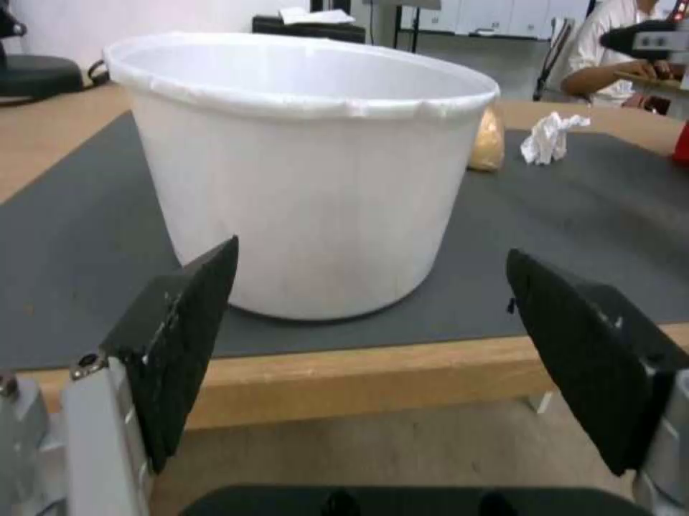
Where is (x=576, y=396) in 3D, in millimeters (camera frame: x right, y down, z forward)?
(61, 28, 92)

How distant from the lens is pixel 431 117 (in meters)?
0.16

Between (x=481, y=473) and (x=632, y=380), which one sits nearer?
(x=632, y=380)

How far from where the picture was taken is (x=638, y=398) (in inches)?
2.89

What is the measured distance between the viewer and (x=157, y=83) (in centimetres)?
14.7

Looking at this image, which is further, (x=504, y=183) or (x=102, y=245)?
(x=504, y=183)

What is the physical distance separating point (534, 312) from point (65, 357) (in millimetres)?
204

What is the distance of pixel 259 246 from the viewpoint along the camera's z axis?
0.589ft

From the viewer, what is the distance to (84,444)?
0.06 metres

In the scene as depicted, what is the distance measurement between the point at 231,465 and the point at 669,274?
3.491ft

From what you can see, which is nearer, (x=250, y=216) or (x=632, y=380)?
(x=632, y=380)

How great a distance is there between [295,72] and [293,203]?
0.20 metres

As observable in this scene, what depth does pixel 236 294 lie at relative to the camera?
0.654 feet

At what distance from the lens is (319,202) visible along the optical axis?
0.17 meters

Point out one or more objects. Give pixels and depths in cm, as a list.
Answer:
- bowl (301, 165): 15.6 cm

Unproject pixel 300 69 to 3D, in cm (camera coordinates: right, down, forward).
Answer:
(-4.4, -13.5, 33.2)

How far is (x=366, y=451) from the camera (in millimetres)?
1086

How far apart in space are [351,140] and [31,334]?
176 mm
